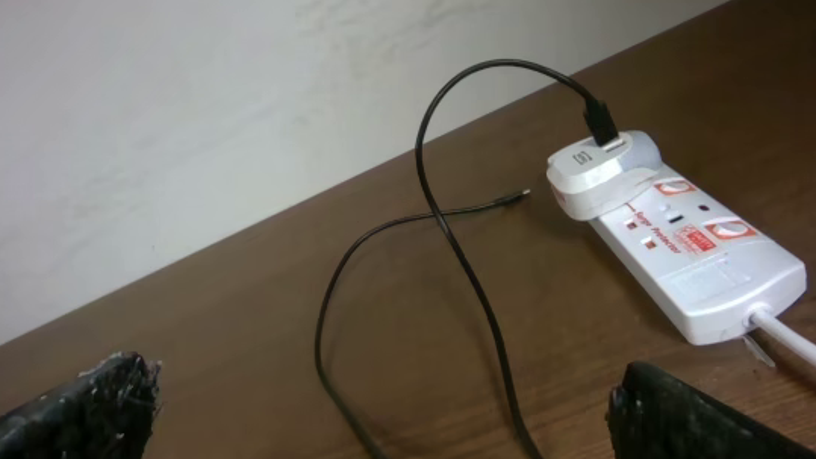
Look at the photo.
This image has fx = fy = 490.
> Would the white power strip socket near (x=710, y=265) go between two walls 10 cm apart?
yes
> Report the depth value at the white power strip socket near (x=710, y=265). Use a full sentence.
The estimated depth of the white power strip socket near (x=710, y=265) from the camera is 26.0 cm.
